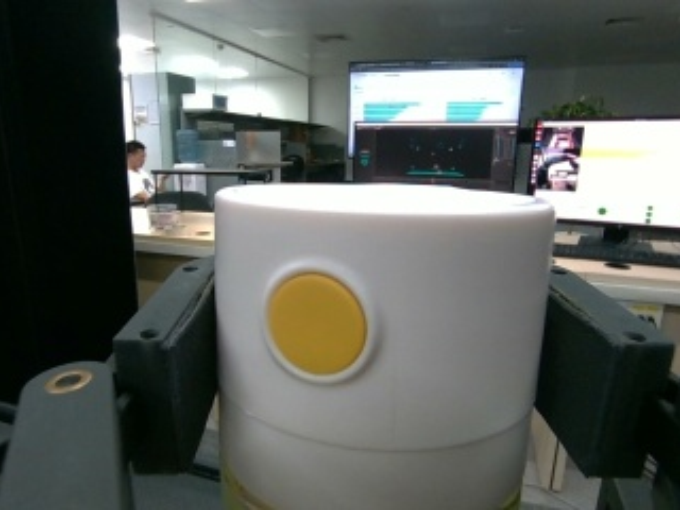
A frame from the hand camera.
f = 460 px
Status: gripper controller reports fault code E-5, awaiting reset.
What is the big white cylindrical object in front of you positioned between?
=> Your two dark gripper fingers
depth check: the surface at (664, 90) beyond the plain yellow disc near (317, 324)? (yes/no)
=> yes
How far from the camera would you say the surface at (368, 341) is (cm)?
=> 6.4 cm
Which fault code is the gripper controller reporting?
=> E-5
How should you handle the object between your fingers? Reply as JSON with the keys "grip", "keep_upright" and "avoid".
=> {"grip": "gentle but firm, on opposite sides", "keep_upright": true, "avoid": "squeezing hard or pressing the round part on its front"}
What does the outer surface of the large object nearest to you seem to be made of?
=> Smooth plastic
